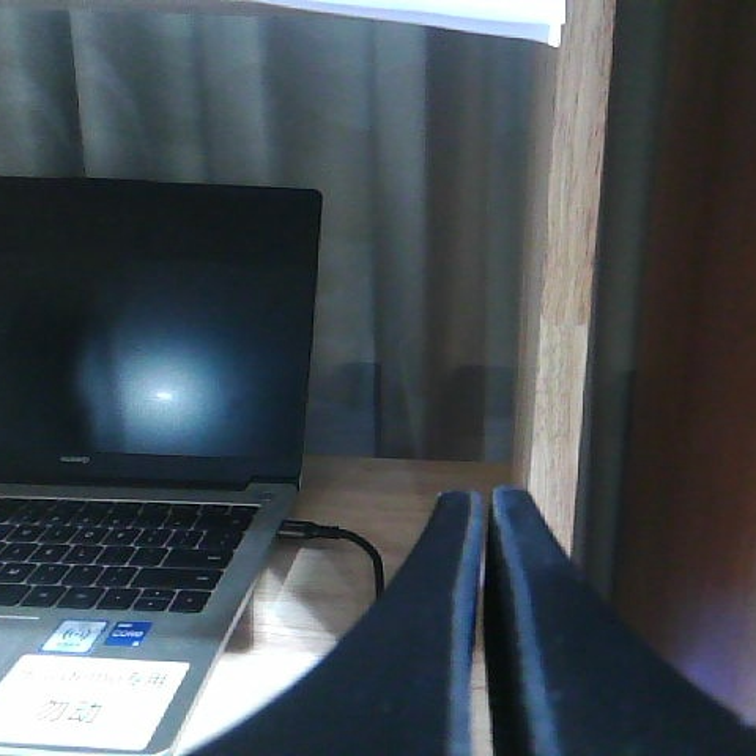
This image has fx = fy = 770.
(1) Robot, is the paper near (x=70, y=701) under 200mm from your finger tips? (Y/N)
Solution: N
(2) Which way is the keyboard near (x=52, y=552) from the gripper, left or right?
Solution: left
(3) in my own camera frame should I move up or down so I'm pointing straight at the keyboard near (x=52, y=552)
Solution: down
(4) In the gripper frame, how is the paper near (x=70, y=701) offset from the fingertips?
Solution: left: 177mm, down: 193mm, forward: 162mm
